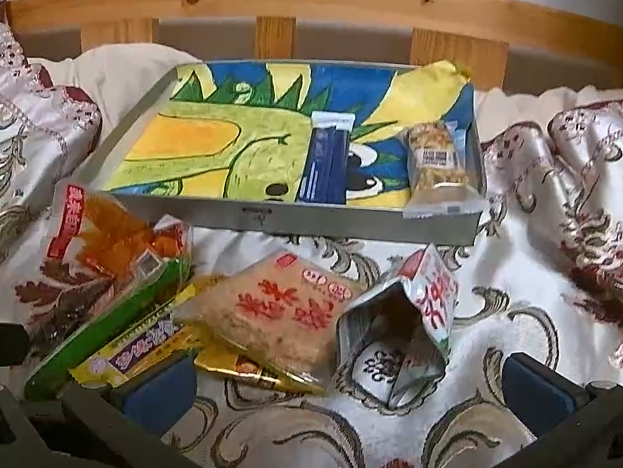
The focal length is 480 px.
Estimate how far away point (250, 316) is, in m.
0.240
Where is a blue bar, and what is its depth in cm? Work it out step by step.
Pixel: (325, 164)
Endpoints: (307, 155), (349, 162)
Size in pixels = sqrt((349 - 307)^2 + (162 - 155)^2) = 43 px
Real size ≈ 3.8 cm
Depth = focal length * real size / size in pixels = 480 * 3.8 / 43 = 42.4 cm
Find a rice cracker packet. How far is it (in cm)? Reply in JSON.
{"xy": [281, 313], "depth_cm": 24.6}
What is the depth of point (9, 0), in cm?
50.8
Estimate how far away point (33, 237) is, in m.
0.350
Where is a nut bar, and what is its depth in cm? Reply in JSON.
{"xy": [436, 167], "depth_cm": 34.3}
